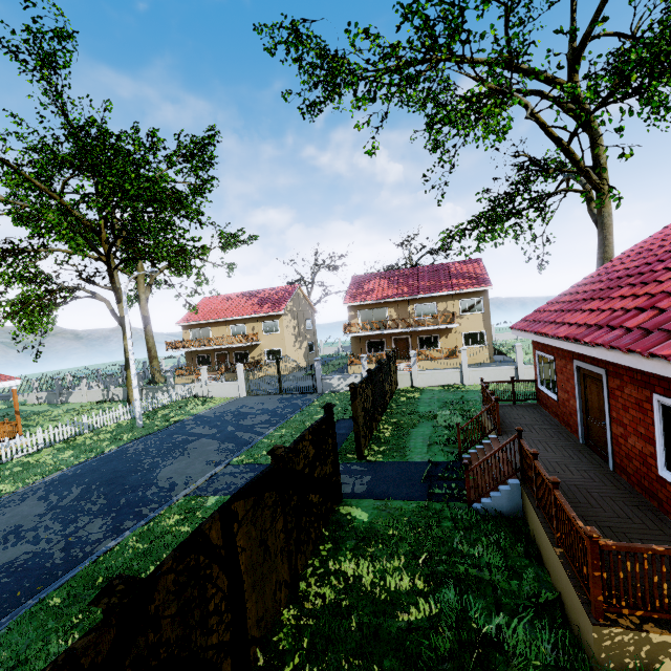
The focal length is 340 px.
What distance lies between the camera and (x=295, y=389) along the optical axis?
87.6 ft

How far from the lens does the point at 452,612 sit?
5043mm

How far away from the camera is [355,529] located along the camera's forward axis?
751cm

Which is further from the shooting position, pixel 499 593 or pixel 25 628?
pixel 25 628

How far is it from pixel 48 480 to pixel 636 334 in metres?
18.4

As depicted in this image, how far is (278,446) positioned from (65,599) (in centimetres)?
533

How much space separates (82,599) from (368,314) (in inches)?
1375

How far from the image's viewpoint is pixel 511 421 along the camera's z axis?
11.1 meters

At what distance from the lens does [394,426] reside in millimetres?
14297

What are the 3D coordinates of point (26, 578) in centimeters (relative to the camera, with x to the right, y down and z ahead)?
(-676, 531, 734)

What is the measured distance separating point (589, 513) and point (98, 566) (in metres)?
10.1

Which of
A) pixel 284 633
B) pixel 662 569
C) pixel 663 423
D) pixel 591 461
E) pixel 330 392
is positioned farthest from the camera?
pixel 330 392

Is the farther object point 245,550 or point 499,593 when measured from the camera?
point 499,593

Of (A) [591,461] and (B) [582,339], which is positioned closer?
(B) [582,339]

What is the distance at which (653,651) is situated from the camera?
3.81m

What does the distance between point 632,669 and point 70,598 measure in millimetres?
9118

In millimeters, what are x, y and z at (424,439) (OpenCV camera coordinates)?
(3278, 3860, 12414)

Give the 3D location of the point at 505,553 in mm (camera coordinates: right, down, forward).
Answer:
(3204, 4091, 6309)

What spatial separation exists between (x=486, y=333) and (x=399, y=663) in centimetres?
2898

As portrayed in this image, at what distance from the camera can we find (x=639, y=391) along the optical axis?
20.2 ft

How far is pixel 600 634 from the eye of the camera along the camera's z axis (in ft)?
13.0

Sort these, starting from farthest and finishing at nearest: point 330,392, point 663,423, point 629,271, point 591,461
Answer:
1. point 330,392
2. point 629,271
3. point 591,461
4. point 663,423

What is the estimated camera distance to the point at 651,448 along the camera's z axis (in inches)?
234
